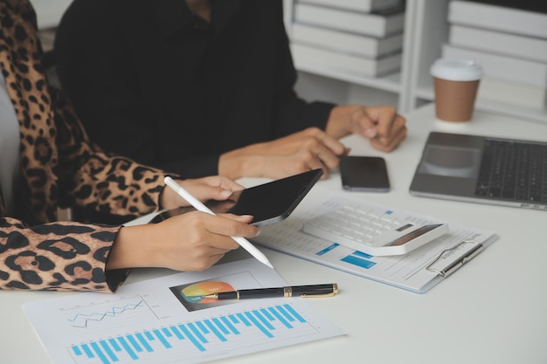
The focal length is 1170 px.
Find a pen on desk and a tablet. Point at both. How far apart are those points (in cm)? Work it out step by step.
Pen on desk: pixel (279, 291), depth ~ 127.7 cm
Tablet: pixel (260, 200), depth ~ 134.5 cm
Difference across the image ~ 10.2 cm
Depth difference = 134.5 - 127.7 = 6.8 cm
Total distance = sqrt(difference across the image**2 + depth difference**2) = sqrt(10.2**2 + 6.8**2) = 12.3 cm
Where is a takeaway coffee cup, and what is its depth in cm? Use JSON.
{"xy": [455, 88], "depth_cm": 183.0}
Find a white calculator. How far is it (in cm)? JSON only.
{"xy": [372, 230], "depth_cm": 141.7}
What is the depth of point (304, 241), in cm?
140.3
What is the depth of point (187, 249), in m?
1.274
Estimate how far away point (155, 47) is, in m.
1.806
